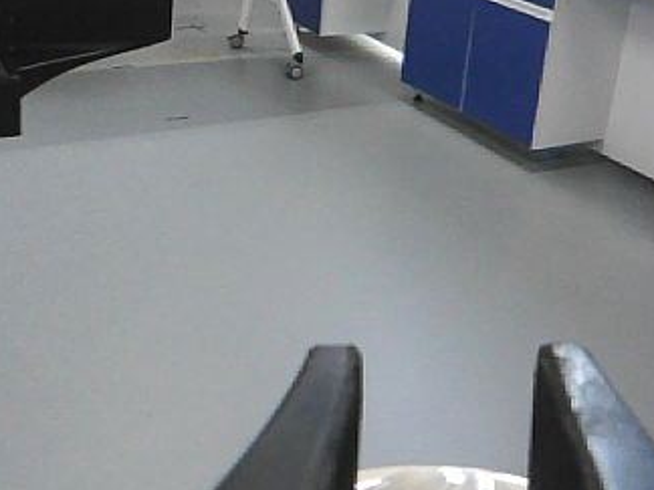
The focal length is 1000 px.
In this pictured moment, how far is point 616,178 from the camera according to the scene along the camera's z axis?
327.6cm

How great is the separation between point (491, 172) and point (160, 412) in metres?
1.616

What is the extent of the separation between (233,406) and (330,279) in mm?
581

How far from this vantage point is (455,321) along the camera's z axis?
2.320 meters

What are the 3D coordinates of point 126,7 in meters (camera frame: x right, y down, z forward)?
(-0.078, -0.094, 0.399)

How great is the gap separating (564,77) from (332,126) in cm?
85.9

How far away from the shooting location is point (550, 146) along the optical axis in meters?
3.230

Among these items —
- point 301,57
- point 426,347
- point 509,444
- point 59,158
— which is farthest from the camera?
point 301,57

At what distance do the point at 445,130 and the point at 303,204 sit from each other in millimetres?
917

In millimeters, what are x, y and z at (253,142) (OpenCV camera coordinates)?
(-243, -341, 3334)

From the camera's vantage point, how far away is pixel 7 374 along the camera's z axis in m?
2.043

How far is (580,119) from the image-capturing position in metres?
3.245

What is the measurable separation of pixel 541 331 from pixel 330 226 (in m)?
0.707

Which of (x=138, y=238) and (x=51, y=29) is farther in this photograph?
(x=138, y=238)

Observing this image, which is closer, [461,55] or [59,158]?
[59,158]

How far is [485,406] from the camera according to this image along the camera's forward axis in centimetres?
201.7

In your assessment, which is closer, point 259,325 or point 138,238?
point 259,325

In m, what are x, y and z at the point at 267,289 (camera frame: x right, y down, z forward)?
(-0.139, 0.103, 2.407)

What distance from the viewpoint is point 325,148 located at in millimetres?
3322

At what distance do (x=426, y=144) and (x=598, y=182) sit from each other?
60.7 cm

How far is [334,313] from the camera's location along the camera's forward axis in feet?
7.635

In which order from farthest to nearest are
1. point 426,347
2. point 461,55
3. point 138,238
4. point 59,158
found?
1. point 461,55
2. point 59,158
3. point 138,238
4. point 426,347

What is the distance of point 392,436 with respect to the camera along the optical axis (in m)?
1.914
